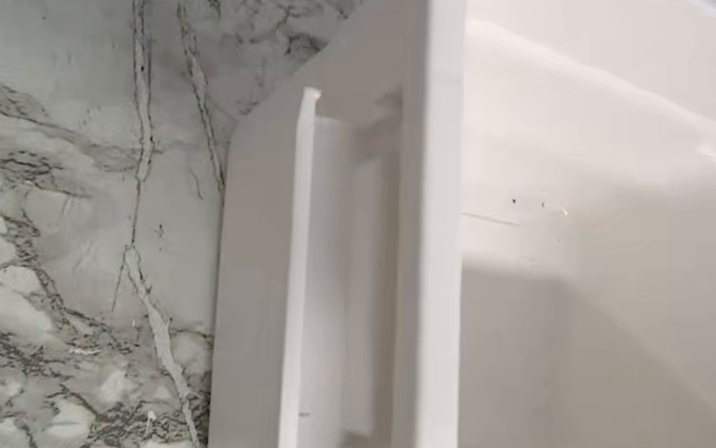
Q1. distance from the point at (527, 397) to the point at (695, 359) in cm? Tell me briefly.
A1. Close to 9.4 centimetres.

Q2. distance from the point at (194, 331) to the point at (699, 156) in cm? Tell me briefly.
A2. Close to 30.0 centimetres.

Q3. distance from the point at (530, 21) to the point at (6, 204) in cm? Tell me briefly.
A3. Close to 22.5 centimetres.

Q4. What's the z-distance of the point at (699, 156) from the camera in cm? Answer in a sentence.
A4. It's about 39.0 centimetres away.

